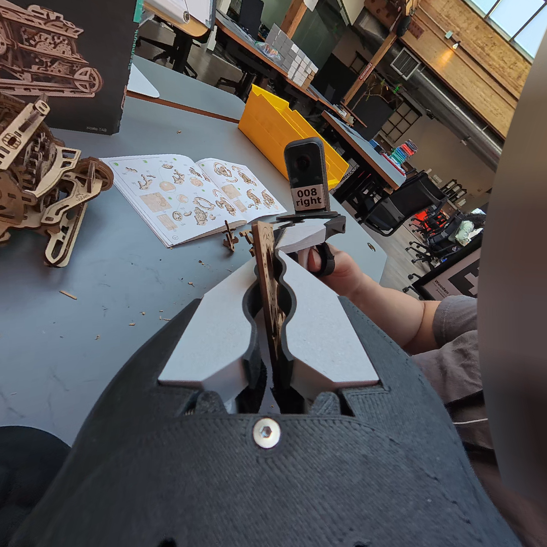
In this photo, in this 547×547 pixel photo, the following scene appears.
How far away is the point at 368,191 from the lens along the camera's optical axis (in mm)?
2302

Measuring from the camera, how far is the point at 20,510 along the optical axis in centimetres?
10.6

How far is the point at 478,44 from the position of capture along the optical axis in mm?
4973

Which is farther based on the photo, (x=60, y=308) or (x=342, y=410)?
(x=60, y=308)

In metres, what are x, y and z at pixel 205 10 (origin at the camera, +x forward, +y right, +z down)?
(0.395, -0.117, -0.453)

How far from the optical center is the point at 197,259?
277 millimetres

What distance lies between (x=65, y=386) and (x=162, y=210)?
203 millimetres

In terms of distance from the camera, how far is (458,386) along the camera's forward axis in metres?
0.27

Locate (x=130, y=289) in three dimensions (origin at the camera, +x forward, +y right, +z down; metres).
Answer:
(0.212, -0.132, 0.014)

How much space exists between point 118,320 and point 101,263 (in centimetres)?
5.8

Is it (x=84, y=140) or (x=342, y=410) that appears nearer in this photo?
(x=342, y=410)

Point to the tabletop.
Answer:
[89,310]

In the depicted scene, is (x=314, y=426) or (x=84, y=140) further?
(x=84, y=140)

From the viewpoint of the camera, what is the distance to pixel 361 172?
7.338ft

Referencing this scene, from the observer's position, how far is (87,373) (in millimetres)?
161

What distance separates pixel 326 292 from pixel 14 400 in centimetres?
19.2

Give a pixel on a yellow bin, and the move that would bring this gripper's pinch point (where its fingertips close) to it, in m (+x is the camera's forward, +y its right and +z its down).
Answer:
[275, 130], offset (0.421, 0.005, -0.344)

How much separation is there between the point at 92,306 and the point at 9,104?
0.15 meters

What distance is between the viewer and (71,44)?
220mm
